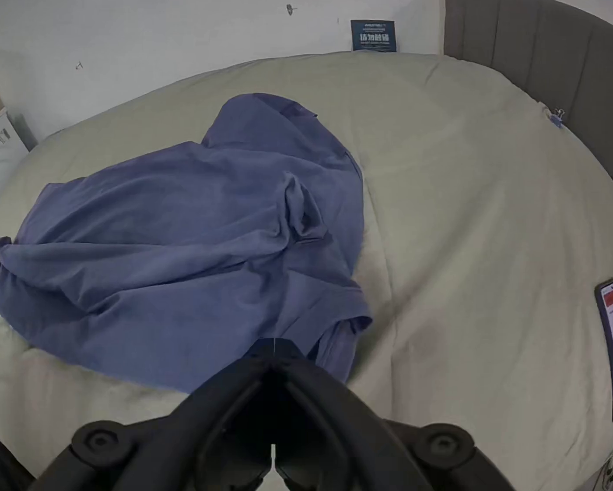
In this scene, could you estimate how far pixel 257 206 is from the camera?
227 mm

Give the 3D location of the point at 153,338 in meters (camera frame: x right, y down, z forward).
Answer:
(-0.121, 0.077, 0.167)

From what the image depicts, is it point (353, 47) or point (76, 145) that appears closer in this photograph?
point (76, 145)

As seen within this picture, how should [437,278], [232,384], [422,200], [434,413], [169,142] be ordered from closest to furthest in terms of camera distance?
[232,384], [434,413], [437,278], [422,200], [169,142]

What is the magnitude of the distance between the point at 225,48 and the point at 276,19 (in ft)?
0.74

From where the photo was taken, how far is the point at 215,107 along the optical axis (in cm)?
43.9

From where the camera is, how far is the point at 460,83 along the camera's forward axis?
0.41 m

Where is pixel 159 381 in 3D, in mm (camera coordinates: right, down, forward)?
(-110, 109, 152)

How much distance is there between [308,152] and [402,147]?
12.2 cm

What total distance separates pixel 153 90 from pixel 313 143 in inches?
36.27

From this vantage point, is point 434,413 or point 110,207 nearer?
point 434,413

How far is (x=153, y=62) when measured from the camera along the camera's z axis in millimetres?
692

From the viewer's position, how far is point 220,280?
0.619ft

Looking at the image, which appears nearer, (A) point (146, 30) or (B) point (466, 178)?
(B) point (466, 178)

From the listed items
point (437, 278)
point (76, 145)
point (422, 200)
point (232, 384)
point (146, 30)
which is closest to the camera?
point (232, 384)

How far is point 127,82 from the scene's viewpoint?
0.72 meters

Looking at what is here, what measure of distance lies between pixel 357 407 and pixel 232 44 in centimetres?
106.4

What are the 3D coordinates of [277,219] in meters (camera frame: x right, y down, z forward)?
(-0.024, -0.022, 0.206)

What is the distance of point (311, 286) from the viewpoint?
0.569 ft

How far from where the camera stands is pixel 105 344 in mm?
159

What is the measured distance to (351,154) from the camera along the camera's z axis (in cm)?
26.6

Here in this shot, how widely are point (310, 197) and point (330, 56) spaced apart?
2.368 feet

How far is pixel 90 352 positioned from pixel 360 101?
1.649 feet
